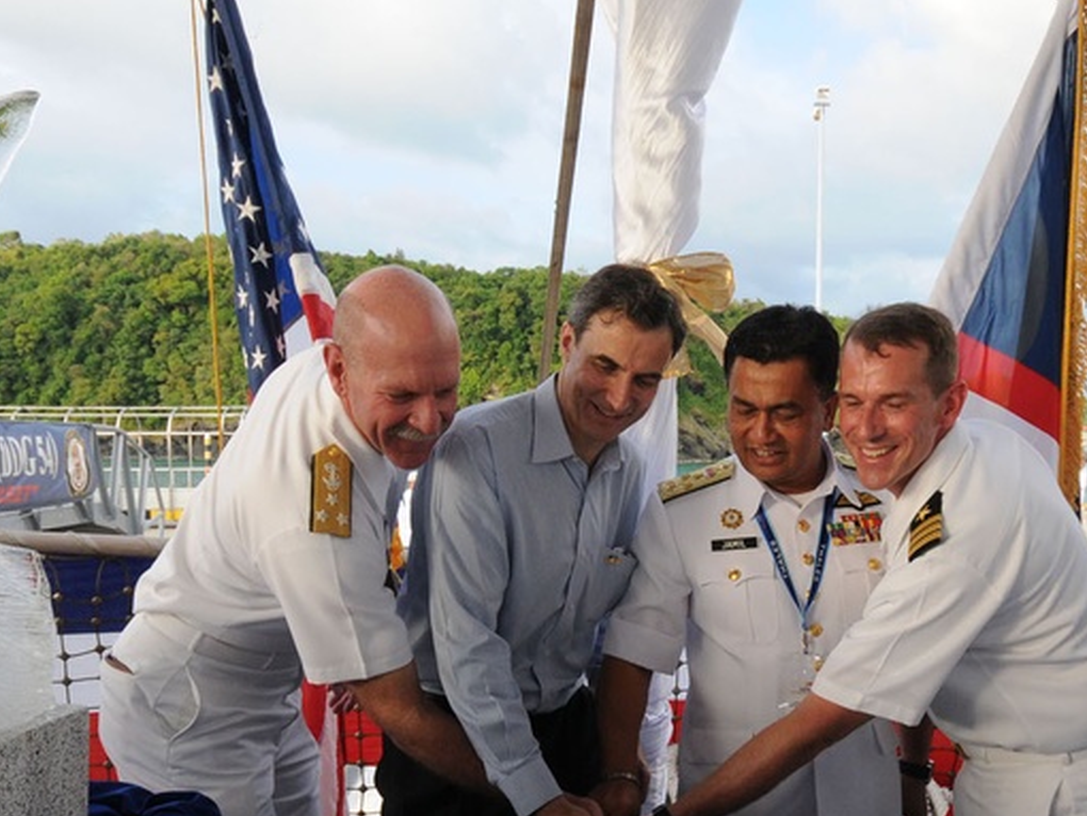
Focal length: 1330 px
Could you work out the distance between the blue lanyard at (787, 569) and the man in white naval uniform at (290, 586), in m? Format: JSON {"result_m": 0.72}
